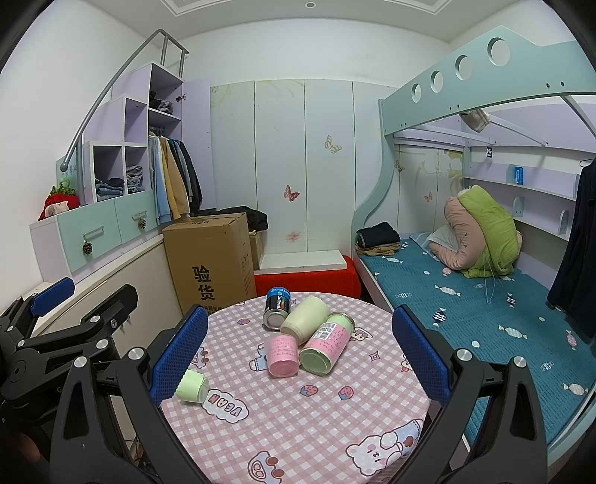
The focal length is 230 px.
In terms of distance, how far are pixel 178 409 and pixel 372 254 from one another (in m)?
1.55

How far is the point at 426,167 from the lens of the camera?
5.579ft

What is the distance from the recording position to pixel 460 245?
1.25 metres

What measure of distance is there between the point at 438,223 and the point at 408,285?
1029 mm

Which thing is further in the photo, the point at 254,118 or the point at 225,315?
the point at 254,118

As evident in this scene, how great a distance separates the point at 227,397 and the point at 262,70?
2025 mm

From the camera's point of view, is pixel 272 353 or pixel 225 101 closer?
pixel 272 353

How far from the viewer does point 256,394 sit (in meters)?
0.34

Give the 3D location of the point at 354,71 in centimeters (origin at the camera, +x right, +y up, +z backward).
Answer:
(46.3, 141.1, -147.9)

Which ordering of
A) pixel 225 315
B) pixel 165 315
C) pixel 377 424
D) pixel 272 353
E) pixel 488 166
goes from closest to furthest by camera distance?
pixel 377 424 < pixel 272 353 < pixel 225 315 < pixel 165 315 < pixel 488 166

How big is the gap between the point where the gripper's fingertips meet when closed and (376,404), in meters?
0.32

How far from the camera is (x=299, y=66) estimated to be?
4.808ft

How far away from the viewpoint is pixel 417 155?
1670 mm

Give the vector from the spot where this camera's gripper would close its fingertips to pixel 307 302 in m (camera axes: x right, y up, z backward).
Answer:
(0.021, -0.099, -0.380)

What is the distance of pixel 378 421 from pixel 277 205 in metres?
1.67

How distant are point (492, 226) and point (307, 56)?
1872mm

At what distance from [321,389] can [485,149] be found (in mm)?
2153

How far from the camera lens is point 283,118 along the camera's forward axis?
1598 millimetres

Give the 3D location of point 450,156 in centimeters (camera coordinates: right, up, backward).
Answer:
(139.8, 78.1, -166.2)

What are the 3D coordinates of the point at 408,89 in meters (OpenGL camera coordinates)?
(0.670, 0.925, -1.048)

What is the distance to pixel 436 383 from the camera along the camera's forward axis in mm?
61

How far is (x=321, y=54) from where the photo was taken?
56.24 inches

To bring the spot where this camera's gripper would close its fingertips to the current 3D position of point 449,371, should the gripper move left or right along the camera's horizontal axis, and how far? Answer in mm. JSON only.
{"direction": "right", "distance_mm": 51}

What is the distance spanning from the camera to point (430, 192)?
1766 mm

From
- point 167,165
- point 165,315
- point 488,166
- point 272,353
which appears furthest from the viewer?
point 488,166

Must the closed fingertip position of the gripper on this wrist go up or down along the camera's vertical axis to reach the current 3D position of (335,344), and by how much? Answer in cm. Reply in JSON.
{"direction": "down", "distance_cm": 15.3}

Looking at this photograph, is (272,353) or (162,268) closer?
(272,353)
